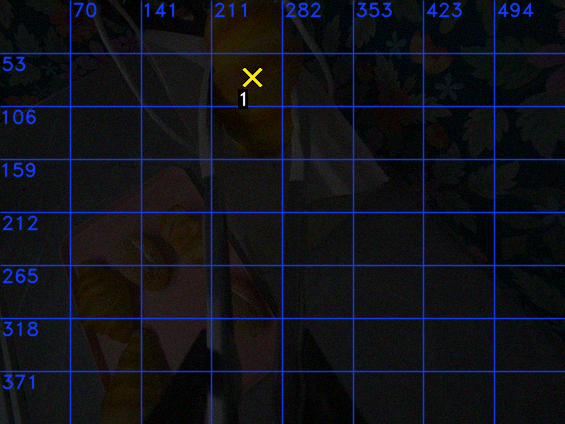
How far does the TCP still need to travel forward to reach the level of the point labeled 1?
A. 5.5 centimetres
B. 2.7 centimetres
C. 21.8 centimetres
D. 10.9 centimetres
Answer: A.
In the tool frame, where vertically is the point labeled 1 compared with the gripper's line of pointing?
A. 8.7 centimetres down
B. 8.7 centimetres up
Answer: B.
